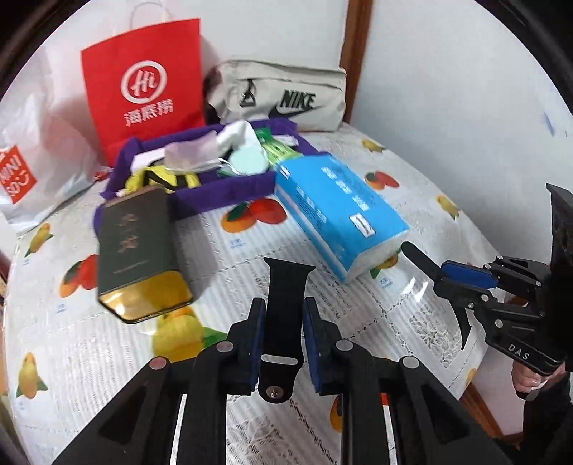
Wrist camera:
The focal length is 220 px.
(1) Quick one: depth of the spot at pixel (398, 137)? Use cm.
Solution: 55.3 centimeters
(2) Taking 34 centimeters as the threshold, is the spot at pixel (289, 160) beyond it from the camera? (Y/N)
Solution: N
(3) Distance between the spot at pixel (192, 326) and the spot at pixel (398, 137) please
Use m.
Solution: 0.710 meters
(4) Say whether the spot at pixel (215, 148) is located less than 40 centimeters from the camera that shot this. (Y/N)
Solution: Y
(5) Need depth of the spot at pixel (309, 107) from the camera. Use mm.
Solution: 418 millimeters
